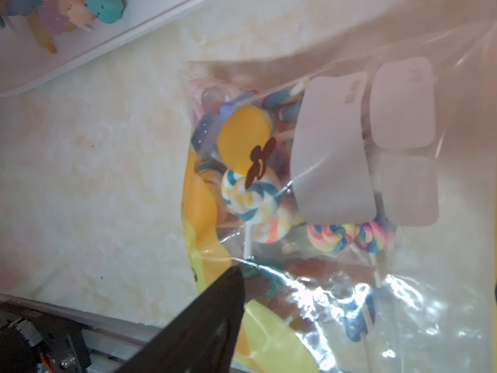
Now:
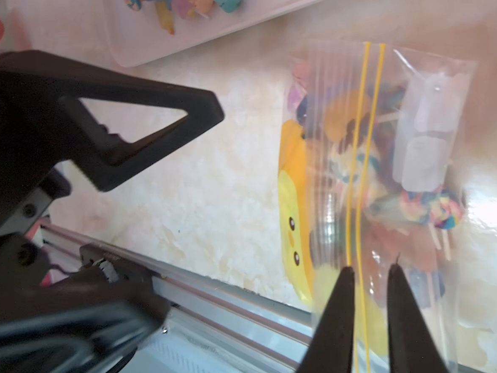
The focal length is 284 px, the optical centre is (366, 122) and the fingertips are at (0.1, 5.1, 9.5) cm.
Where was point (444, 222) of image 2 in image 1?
[369, 246]
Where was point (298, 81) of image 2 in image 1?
[195, 100]
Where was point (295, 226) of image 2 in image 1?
[198, 276]
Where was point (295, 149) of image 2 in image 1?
[192, 183]
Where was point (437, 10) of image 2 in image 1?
[339, 3]
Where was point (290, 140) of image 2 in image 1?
[189, 172]
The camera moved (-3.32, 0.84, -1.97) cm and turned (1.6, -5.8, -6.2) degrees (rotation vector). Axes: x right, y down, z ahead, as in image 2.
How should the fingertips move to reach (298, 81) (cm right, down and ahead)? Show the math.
Match in image 1: (195, 100)
Lens distortion: small
Corrected for the turn = (195, 100) rotated by (-1.6, 5.8, 6.2) degrees = (235, 93)
Parallax in x = 235 − 298 = -63 px
Pixels from centre = 235 − 366 = -131 px
Depth = (focal length × move right − pixels from centre × move ahead) ÷ parallax = (284 × (-3.32) − (-131) × (-1.97)) ÷ (-63) = (-942.88 − 258.07) ÷ (-63) = -1200.95 ÷ (-63) = 19.1 cm
Right of the camera ≈ -4.6 cm
Down from the camera ≈ -2.6 cm
Offset = (right, down, depth) − fingertips = (-4.6, -2.6, 19.1) − (0.1, 5.1, 9.5) = (-4.7, -7.7, 9.6) cm
If I closed now, would that point be between the fingertips? no
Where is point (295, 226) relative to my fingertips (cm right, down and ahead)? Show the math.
Match in image 1: (198, 276)
Lens distortion: small
Corrected for the turn = (198, 276) rotated by (-1.6, 5.8, 6.2) degrees = (218, 261)
Parallax in x = 218 − 295 = -77 px
Pixels from centre = 218 − 366 = -148 px
Depth = (focal length × move right − pixels from centre × move ahead) ÷ parallax = (284 × (-3.32) − (-148) × (-1.97)) ÷ (-77) = (-942.88 − 291.56) ÷ (-77) = -1234.44 ÷ (-77) = 16.0 cm
Right of the camera ≈ -4.0 cm
Down from the camera ≈ 5.5 cm
Offset = (right, down, depth) − fingertips = (-4.0, 5.5, 16.0) − (0.1, 5.1, 9.5) = (-4.1, 0.4, 6.5) cm
If I closed now, would that point be between the fingertips? no
